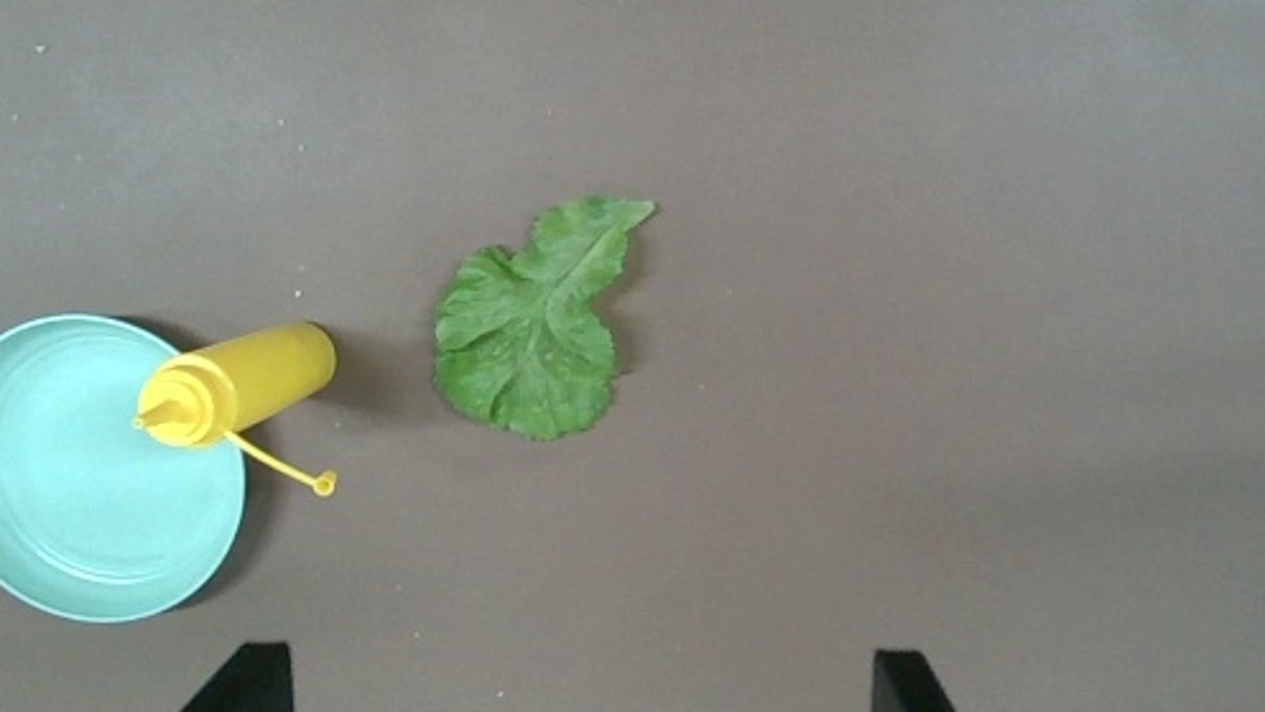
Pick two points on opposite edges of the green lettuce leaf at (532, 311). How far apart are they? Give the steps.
True size ≈ 13.8 cm
Edges: (506, 427), (557, 208)
Size in pixels = √((557 - 506)² + (427 - 208)²) = 225 px
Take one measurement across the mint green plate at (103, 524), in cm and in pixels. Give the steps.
True size ≈ 19.7 cm
Edges: (1, 338), (168, 607)
Size in pixels = √((168 - 1)² + (607 - 338)²) = 317 px
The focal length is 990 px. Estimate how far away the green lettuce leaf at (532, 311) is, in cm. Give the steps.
Distance from the camera = focal length × true size / size in pixels = 990 × 13.8 / 225 = 60.7 cm
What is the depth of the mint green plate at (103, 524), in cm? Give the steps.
Distance from the camera = focal length × true size / size in pixels = 990 × 19.7 / 317 = 61.5 cm
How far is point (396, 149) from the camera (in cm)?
60.1
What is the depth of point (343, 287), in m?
0.614
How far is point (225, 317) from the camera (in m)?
0.621
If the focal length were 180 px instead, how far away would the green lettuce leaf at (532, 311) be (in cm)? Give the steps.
Distance from the camera = focal length × true size / size in pixels = 180 × 13.8 / 225 = 11.0 cm
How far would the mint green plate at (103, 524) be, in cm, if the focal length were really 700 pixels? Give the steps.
Distance from the camera = focal length × true size / size in pixels = 700 × 19.7 / 317 = 43.5 cm
